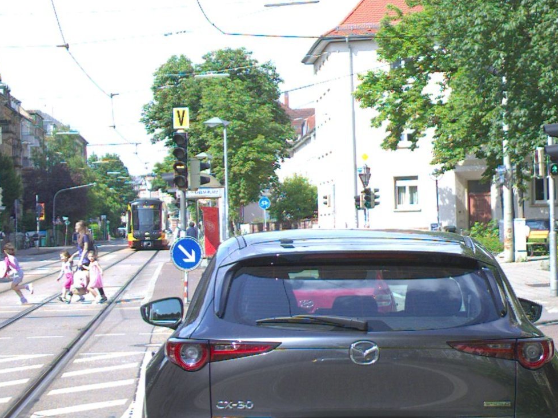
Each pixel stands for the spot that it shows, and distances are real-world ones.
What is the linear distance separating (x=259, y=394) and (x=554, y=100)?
1526 inches

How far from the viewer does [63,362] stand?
21648 mm

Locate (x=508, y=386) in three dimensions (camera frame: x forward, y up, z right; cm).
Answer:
(745, -68, 88)

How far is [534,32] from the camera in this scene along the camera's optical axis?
148 feet

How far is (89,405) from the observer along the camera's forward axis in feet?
54.3

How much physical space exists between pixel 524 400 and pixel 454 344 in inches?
13.6

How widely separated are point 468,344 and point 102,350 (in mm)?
16345

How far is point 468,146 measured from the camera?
73.9m

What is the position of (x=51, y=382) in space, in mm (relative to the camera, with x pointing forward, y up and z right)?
(19207, -1688, -2227)

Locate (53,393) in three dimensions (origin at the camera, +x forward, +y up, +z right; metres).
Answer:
(17.65, -1.65, -2.03)

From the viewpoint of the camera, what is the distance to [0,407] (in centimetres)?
1658

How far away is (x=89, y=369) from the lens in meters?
20.6

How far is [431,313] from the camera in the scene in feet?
26.7

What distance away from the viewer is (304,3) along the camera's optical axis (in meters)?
59.9

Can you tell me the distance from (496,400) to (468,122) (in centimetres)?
6687

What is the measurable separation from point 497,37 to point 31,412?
30241 millimetres

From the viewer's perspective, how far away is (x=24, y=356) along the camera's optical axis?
22.7m
